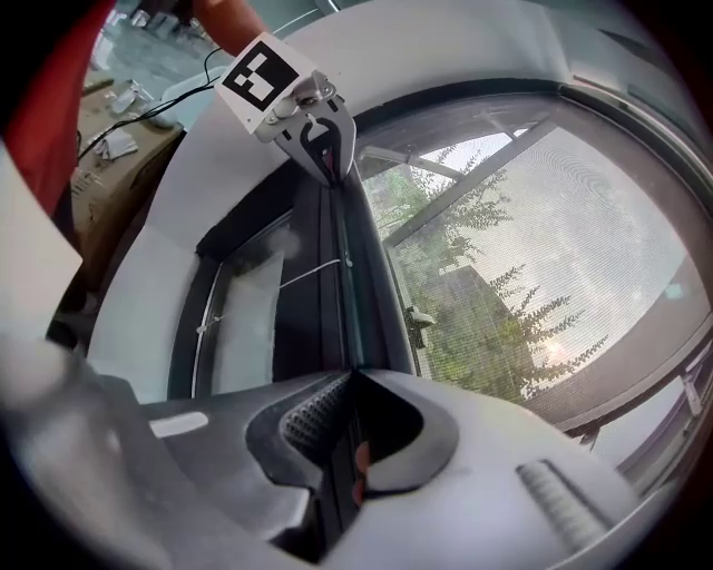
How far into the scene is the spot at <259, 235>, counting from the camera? It's roughly 54.4 cm from the lens.
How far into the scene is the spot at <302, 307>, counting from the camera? It's roughly 15.0 cm from the lens.
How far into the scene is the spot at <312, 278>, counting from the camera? It's roughly 15.4 cm from the lens.
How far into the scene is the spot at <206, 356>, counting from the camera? It's roughly 44.7 cm from the lens.
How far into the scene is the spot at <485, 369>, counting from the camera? It's roughly 31.8 cm from the lens.
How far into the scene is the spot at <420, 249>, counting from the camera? It's roughly 52.9 cm from the lens.
